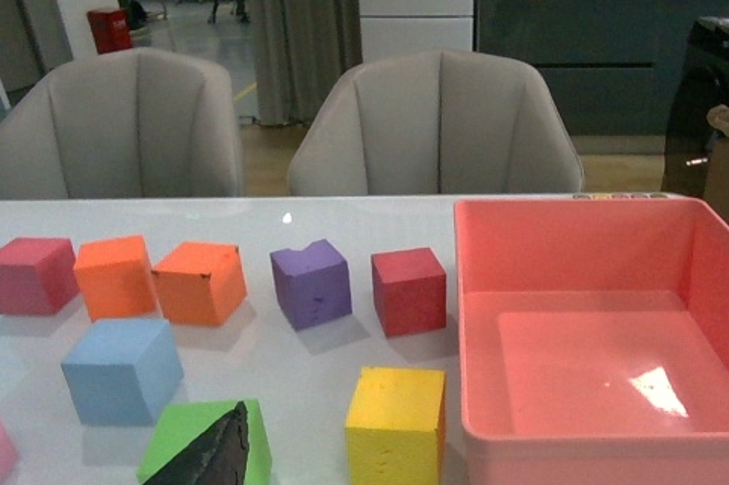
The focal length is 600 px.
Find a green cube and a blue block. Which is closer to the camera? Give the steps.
Green cube: pixel (183, 422), depth: about 38.2 cm
Blue block: pixel (123, 372), depth: about 44.4 cm
Comparison: 38.2 < 44.4
Closer: green cube
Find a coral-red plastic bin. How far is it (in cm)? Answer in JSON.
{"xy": [626, 328], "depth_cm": 57.5}
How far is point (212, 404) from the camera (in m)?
0.395
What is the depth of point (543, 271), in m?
0.625
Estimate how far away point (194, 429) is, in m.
0.375
